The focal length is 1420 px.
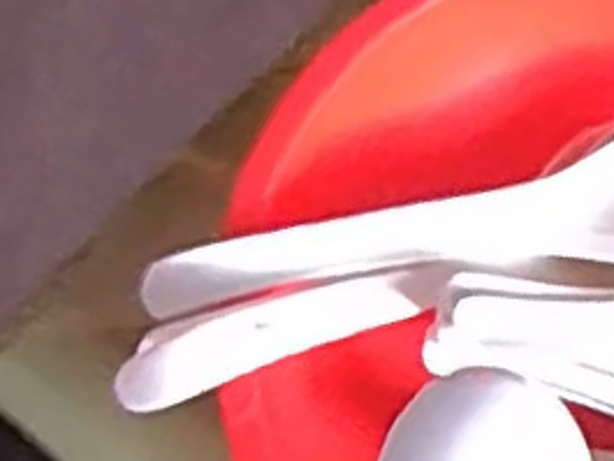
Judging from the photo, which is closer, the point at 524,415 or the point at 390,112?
the point at 524,415

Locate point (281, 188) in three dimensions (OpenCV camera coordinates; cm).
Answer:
(-0.7, -1.2, 40.9)

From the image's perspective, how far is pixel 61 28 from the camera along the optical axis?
1.15m

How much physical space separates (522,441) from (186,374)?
12.5 centimetres

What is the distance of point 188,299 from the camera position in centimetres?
38.7

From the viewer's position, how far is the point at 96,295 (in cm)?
48.9

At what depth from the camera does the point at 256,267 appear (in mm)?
387

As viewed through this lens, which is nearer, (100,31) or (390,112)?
(390,112)

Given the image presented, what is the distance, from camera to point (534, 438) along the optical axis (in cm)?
26.0

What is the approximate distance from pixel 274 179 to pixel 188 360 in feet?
0.23

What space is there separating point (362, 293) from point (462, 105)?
7.9 cm

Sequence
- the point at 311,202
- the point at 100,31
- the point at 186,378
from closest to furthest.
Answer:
1. the point at 186,378
2. the point at 311,202
3. the point at 100,31

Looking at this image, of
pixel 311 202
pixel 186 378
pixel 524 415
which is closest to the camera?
pixel 524 415

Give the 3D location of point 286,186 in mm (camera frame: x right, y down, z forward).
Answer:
(-6, -13, 409)

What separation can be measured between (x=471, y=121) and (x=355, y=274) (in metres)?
0.07

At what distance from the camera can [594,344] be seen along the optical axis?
1.247 ft

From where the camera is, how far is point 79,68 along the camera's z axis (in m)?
1.13

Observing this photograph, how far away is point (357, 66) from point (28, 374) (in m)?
0.16

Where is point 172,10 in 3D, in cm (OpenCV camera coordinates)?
(-10.6, -17.4, 113.4)

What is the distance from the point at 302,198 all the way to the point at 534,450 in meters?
0.17

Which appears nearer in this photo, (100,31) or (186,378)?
(186,378)

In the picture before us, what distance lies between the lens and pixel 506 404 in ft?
0.85

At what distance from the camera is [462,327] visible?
36.8 centimetres
